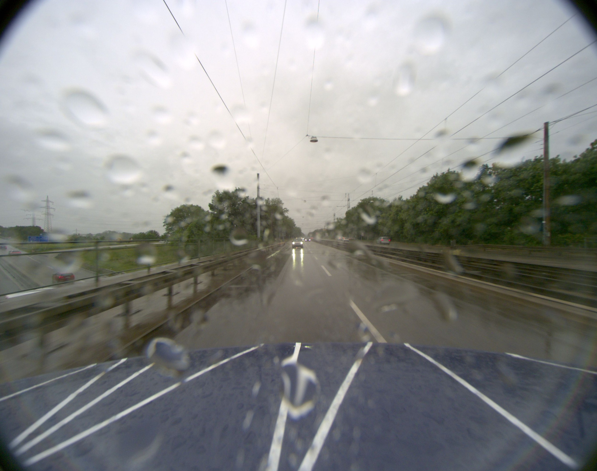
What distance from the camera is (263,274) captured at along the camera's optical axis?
9.43 meters

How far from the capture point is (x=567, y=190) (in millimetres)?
18939

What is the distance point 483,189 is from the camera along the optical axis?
1209 inches

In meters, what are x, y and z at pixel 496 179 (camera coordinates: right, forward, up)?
(25.47, 27.07, 7.50)

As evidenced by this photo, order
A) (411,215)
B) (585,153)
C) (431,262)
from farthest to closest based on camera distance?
(411,215), (585,153), (431,262)

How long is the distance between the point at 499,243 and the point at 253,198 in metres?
40.6

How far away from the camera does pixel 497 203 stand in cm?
2544

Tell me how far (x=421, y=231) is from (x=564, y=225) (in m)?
20.7

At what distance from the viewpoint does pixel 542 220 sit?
840 inches

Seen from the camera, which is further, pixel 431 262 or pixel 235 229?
pixel 235 229

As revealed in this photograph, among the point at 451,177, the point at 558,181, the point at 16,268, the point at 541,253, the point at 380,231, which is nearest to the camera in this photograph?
the point at 16,268

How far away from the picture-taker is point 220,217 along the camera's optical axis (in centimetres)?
3679

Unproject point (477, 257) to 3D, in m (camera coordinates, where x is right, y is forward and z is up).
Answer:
(10.92, 12.86, -1.18)

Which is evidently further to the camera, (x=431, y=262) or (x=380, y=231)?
(x=380, y=231)

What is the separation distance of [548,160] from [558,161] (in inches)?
40.9

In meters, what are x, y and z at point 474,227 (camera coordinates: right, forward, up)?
(22.85, 27.36, 1.37)

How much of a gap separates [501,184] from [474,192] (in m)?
3.74

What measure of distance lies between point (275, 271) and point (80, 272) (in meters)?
6.67

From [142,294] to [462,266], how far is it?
1137cm

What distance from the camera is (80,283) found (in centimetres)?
637

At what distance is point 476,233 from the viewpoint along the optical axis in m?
27.3

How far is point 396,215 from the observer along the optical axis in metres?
53.7
